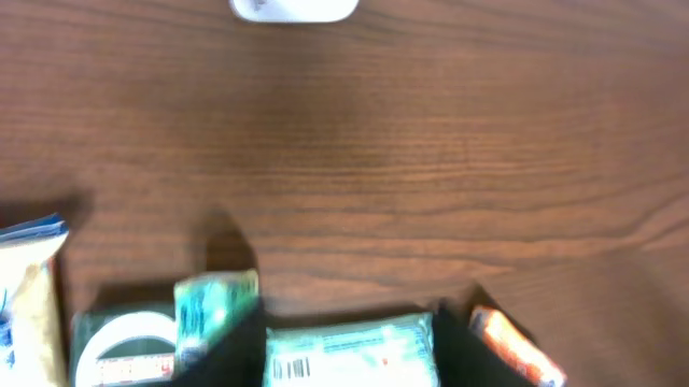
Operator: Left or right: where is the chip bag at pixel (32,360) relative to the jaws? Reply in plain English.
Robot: From the hand's current position, the chip bag at pixel (32,360) is to the left.
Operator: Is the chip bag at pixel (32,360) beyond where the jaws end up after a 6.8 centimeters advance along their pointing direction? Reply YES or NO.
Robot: NO
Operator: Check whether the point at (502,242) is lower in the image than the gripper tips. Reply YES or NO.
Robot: NO.
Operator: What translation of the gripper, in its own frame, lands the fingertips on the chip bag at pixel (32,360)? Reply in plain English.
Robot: Using the gripper's own axes, the move from the fingertips to the chip bag at pixel (32,360) is 15.2 centimeters left, 7.5 centimeters down and 4.5 centimeters forward.
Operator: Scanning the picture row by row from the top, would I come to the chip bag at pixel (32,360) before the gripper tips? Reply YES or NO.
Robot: NO.
